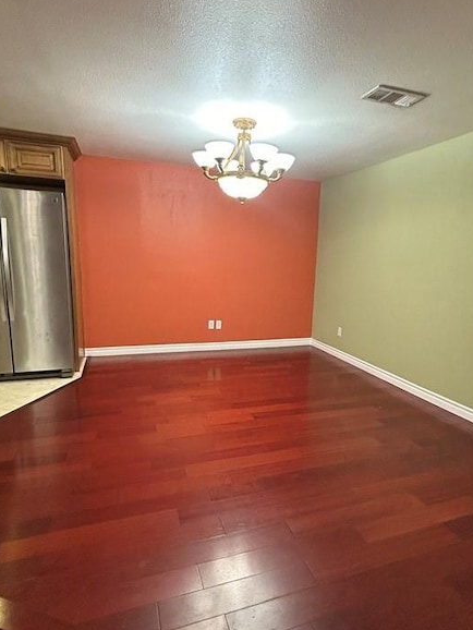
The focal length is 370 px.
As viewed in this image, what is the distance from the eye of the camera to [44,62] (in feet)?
7.48

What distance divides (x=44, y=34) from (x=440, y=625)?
315 centimetres

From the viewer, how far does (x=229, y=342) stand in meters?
5.16

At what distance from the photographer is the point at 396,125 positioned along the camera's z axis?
9.71 feet

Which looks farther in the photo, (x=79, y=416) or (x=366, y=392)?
(x=366, y=392)

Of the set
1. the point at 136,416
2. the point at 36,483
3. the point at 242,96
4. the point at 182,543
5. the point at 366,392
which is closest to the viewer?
the point at 182,543

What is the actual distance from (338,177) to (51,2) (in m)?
3.77

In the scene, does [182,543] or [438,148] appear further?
[438,148]

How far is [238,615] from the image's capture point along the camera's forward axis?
134 centimetres

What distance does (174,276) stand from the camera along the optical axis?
15.9 ft

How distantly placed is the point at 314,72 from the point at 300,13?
0.53 metres

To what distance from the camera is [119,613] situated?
1357mm

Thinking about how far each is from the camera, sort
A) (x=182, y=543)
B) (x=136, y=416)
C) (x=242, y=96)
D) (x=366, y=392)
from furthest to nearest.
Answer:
(x=366, y=392)
(x=136, y=416)
(x=242, y=96)
(x=182, y=543)

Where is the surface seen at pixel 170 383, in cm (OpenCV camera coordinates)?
(-66, 71, 381)

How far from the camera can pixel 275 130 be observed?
3166mm

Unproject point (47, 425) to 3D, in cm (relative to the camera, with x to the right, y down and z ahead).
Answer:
(-141, 84, 285)

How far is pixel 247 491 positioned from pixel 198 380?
1.90 m

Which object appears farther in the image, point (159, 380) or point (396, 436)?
point (159, 380)

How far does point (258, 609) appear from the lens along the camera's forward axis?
136 centimetres

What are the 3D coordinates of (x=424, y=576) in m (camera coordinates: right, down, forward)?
(0.81, 1.12, 1.49)

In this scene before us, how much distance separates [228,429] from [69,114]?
2793 mm

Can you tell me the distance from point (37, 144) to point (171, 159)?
53.2 inches

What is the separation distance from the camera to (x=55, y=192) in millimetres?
3844
